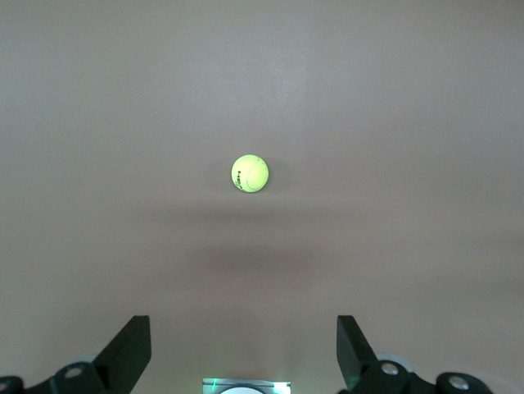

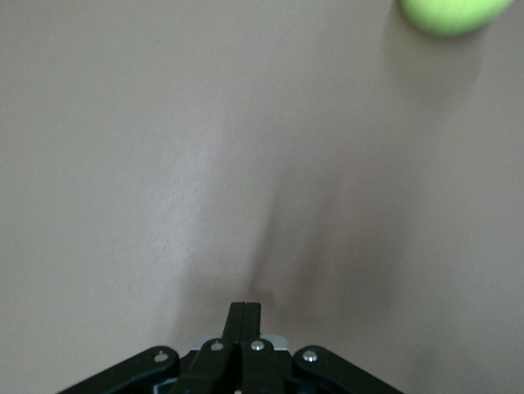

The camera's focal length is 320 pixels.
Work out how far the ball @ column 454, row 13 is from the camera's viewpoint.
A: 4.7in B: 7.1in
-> B: 7.1in
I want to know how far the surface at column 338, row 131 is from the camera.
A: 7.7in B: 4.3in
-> A: 7.7in
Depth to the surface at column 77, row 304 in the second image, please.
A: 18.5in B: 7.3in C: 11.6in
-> B: 7.3in
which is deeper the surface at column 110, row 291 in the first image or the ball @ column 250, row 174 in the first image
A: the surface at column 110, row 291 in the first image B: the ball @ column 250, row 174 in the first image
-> A: the surface at column 110, row 291 in the first image
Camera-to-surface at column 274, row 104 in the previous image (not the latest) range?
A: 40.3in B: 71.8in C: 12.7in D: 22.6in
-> D: 22.6in
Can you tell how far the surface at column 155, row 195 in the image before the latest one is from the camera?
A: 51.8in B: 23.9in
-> B: 23.9in
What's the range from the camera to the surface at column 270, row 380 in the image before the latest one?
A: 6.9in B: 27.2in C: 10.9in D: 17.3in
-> B: 27.2in
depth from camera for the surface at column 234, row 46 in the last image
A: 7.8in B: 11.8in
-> A: 7.8in
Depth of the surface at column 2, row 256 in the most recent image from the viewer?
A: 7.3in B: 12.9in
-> A: 7.3in
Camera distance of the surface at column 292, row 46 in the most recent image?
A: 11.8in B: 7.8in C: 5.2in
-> B: 7.8in
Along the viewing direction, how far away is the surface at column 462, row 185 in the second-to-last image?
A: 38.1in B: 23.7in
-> B: 23.7in
